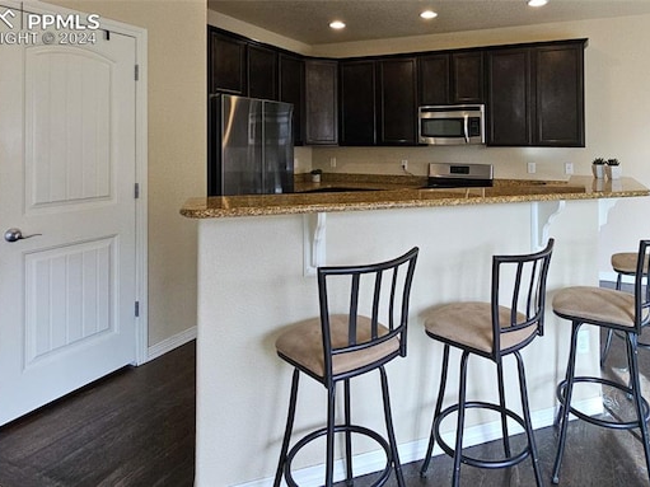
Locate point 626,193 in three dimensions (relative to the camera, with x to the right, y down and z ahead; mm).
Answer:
(1385, -228, 2313)

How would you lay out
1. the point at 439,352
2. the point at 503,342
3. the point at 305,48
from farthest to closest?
the point at 305,48, the point at 439,352, the point at 503,342

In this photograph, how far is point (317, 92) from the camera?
19.2ft

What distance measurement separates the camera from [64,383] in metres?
2.88

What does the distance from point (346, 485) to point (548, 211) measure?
1471mm

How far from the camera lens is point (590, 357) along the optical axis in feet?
8.29

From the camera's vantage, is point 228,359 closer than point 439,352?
Yes

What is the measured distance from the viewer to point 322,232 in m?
1.93

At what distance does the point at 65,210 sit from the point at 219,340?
4.75 feet

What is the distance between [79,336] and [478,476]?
2.22m

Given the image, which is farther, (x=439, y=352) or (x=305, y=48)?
(x=305, y=48)

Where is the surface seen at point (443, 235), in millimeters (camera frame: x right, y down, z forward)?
(515, -33, 2222)

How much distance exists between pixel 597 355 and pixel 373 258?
52.9 inches

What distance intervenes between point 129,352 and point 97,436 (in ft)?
2.77

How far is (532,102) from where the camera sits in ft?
16.6

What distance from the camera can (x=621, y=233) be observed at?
17.3ft

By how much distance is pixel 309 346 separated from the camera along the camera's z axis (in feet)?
5.65

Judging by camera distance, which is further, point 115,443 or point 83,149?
point 83,149

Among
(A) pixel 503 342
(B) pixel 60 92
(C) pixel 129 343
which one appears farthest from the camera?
(C) pixel 129 343

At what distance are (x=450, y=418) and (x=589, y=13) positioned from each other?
176 inches

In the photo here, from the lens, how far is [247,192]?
4203 mm

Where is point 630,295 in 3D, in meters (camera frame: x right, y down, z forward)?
(1.35, 0.23, 2.22)

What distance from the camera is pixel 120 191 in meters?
3.12
